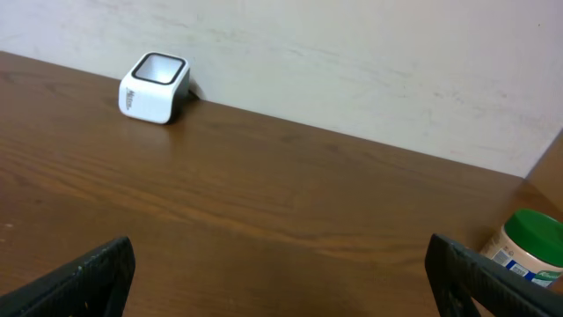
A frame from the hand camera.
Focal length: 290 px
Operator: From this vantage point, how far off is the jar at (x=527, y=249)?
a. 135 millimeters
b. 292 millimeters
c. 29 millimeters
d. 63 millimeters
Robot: b. 292 millimeters
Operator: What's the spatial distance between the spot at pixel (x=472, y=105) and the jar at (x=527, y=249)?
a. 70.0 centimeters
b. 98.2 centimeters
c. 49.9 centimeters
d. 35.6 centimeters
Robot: d. 35.6 centimeters
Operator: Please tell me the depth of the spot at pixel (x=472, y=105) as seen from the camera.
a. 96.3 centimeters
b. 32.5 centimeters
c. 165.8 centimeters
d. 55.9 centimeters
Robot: d. 55.9 centimeters
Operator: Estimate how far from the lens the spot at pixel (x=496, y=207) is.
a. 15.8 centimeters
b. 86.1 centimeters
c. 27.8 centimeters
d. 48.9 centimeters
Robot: d. 48.9 centimeters
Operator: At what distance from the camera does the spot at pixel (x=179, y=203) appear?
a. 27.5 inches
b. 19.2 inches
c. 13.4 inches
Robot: c. 13.4 inches
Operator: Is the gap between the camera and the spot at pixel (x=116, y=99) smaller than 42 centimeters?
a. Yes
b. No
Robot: b. No
